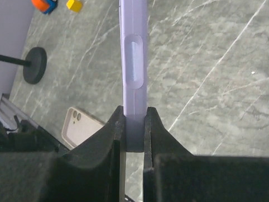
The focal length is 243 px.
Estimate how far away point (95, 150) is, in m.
0.08
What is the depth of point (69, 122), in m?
0.55
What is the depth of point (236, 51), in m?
0.34
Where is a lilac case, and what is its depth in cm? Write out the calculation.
Pixel: (135, 30)
Edge pixels: (121, 49), (147, 49)
Span in the image = 147 - 121 = 26 px
True span: about 1.3 cm
Depth = focal length * true span / span in the image = 243 * 1.3 / 26 = 12.2 cm
